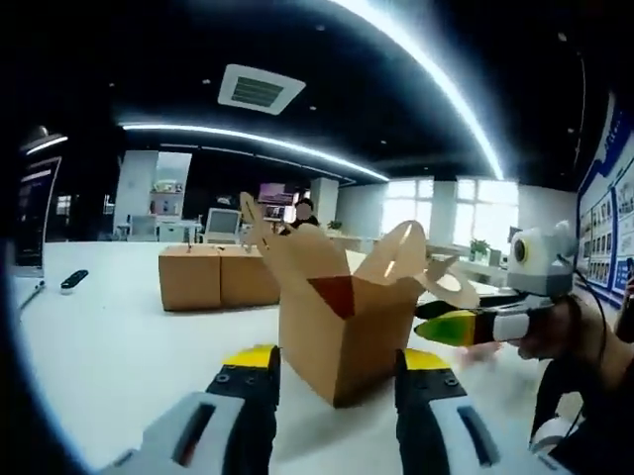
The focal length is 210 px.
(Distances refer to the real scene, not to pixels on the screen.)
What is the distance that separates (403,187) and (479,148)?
8.460 ft

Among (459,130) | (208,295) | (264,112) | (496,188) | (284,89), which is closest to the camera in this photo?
(208,295)

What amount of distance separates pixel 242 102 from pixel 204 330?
2.85 metres

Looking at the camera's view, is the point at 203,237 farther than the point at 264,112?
No

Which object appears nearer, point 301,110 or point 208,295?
point 208,295

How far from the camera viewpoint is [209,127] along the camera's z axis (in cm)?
267.2

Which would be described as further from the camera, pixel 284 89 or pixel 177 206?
pixel 177 206

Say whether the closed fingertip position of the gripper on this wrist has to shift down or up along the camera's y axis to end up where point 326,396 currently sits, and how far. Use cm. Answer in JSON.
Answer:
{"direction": "down", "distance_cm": 6.6}

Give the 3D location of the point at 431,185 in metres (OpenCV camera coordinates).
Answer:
(2.358, -1.627, 4.409)

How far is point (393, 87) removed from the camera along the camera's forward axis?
166.0 centimetres

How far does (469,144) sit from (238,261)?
11.849ft

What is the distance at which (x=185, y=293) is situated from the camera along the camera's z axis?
0.795ft

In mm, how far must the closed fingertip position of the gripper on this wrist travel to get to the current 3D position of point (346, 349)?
21

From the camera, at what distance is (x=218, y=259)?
26.9cm

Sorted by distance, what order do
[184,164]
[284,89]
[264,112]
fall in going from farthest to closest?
[184,164] → [264,112] → [284,89]

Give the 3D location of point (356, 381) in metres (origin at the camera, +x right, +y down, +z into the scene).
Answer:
(0.019, 0.104, 0.148)

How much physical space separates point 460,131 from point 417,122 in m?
0.65

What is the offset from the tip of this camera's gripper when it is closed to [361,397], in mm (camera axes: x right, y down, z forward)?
(27, 74, 25)

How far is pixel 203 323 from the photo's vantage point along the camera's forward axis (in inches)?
8.92

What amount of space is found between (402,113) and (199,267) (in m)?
2.87

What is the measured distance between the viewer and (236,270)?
0.29m

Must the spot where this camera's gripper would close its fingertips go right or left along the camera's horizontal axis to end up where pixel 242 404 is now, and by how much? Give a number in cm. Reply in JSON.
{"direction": "left", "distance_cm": 2.9}

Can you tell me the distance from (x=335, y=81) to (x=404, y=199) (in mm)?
3743

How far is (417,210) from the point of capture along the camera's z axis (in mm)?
4694

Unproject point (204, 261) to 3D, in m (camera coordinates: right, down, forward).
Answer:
(-0.180, 0.011, 0.256)

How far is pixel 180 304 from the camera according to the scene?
0.783ft

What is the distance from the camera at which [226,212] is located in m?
2.30
